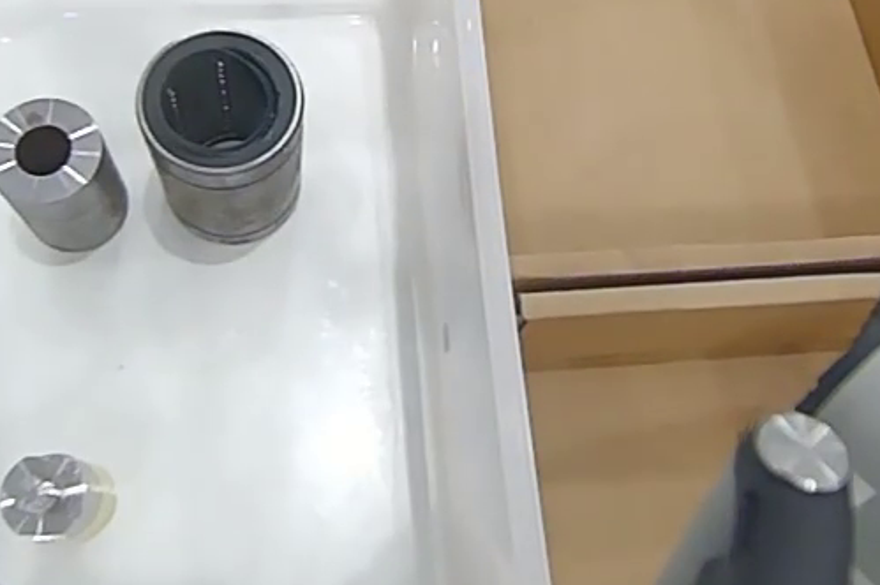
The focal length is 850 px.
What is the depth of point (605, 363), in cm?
30.7
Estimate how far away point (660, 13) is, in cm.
36.6
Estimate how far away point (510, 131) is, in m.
0.342
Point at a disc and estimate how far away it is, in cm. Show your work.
Location: (53, 496)
Edges: (57, 453), (57, 541)
Size in pixels = 541 - 453 = 88 px
Real size ≈ 2.5 cm
Depth = focal length × real size / size in pixels = 850 × 2.5 / 88 = 24.1 cm
